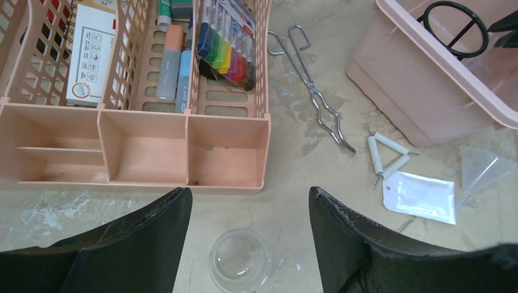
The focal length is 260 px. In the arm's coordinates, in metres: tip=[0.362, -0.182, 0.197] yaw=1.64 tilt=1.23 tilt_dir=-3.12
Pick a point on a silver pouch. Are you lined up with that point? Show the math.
Silver pouch: pixel (419, 195)
Going straight down, the gripper lands at: (233, 227)
Error right in the image ≈ 0.253 m
Error up in the image ≈ 0.047 m
Image right, in the arm's axes = (cos(yaw), sin(yaw)) = (cos(1.64), sin(1.64)) = (-0.069, 0.998)
Image up, in the arm's axes = (-sin(yaw), cos(yaw)) = (-0.998, -0.069)
Move = error right × image right + error up × image up = 0.253 × (-0.069, 0.998) + 0.047 × (-0.998, -0.069) = (-0.064, 0.249) m
New position = tip + move = (0.362, -0.182) + (-0.064, 0.249) = (0.298, 0.067) m
Length of the move = √((-0.064)² + 0.249²) = 0.257 m
Lined up (within 0.02 m)? 0.257 ≥ 0.02, so no
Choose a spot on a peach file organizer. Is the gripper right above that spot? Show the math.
Peach file organizer: pixel (134, 146)
Going straight down, the gripper lands at: (233, 227)
Error right in the image ≈ -0.118 m
Error up in the image ≈ 0.081 m
Image right, in the arm's axes = (cos(yaw), sin(yaw)) = (cos(1.64), sin(1.64)) = (-0.069, 0.998)
Image up, in the arm's axes = (-sin(yaw), cos(yaw)) = (-0.998, -0.069)
Move = error right × image right + error up × image up = -0.118 × (-0.069, 0.998) + 0.081 × (-0.998, -0.069) = (-0.073, -0.123) m
New position = tip + move = (0.362, -0.182) + (-0.073, -0.123) = (0.289, -0.305) m
Length of the move = √((-0.073)² + (-0.123)²) = 0.143 m
Lined up (within 0.02 m)? 0.143 ≥ 0.02, so no
